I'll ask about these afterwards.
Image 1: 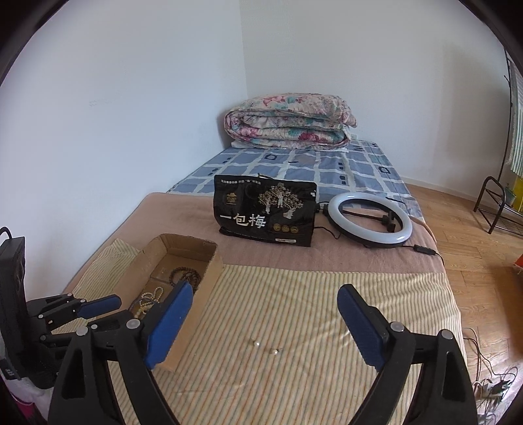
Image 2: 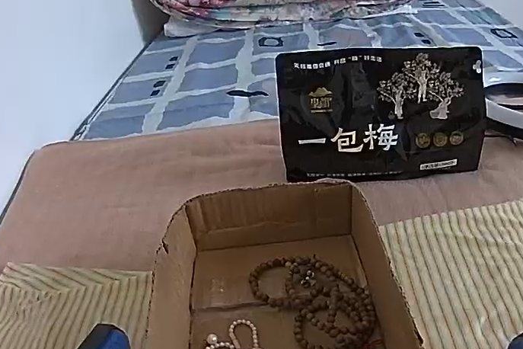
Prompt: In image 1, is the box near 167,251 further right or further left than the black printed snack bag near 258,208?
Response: Left

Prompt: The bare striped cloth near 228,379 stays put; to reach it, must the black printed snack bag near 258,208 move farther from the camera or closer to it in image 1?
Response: Closer

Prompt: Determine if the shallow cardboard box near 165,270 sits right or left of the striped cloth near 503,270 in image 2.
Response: Left

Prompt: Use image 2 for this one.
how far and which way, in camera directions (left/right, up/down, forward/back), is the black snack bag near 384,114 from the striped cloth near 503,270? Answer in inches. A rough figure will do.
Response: Left 4 inches, then up 6 inches, then forward 4 inches

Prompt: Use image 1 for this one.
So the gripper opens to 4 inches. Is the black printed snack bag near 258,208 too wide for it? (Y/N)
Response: Y

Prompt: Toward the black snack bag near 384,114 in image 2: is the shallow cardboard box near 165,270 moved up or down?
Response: Up

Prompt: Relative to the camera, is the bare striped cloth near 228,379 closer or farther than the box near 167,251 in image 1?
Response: Closer

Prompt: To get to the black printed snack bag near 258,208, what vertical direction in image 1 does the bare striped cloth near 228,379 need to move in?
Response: Up

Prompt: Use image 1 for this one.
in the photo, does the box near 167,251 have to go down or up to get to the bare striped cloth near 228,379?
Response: Down

